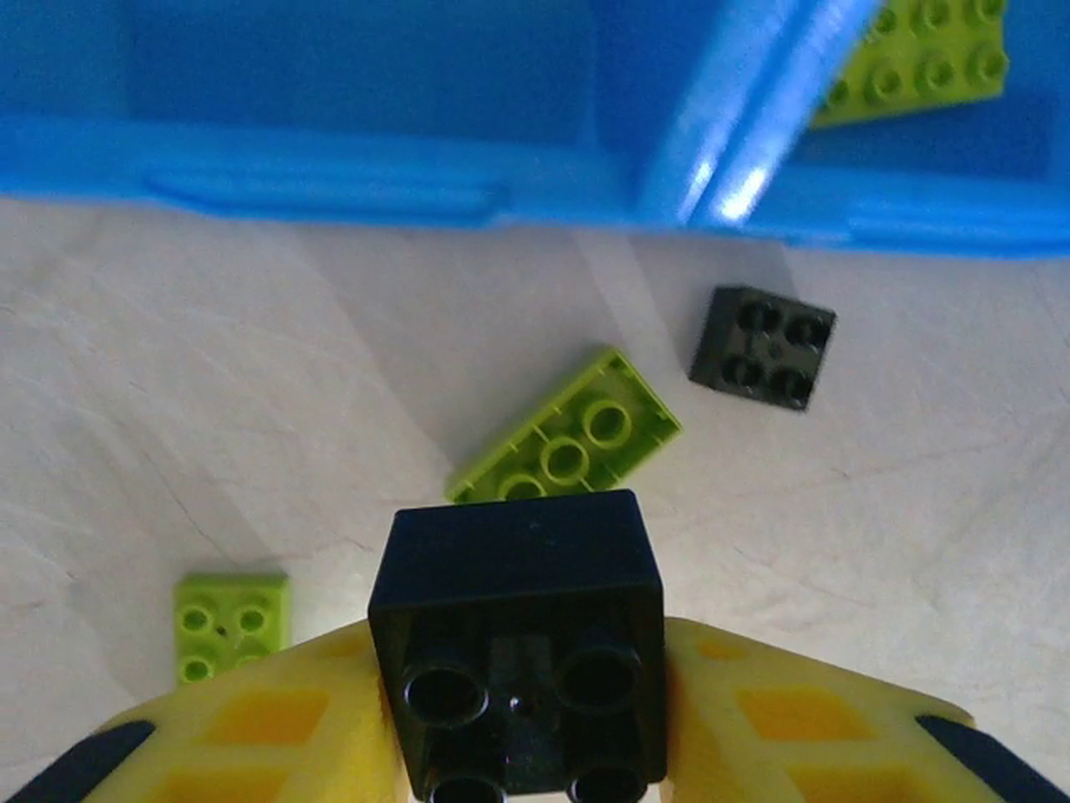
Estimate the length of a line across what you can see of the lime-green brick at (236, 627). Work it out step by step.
Physical size: about 3.1 cm
Edges: (176, 629), (288, 626)
Apparent size = sqrt((288 - 176)^2 + (629 - 626)^2) = 112 px
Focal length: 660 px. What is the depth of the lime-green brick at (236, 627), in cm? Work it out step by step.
Distance from the camera = focal length * physical size / apparent size = 660 * 3.1 / 112 = 18.3 cm
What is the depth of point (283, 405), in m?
0.196
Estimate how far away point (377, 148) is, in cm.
13.5
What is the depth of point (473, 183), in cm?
13.8
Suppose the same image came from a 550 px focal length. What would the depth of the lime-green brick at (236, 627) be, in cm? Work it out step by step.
Distance from the camera = focal length * physical size / apparent size = 550 * 3.1 / 112 = 15.2 cm
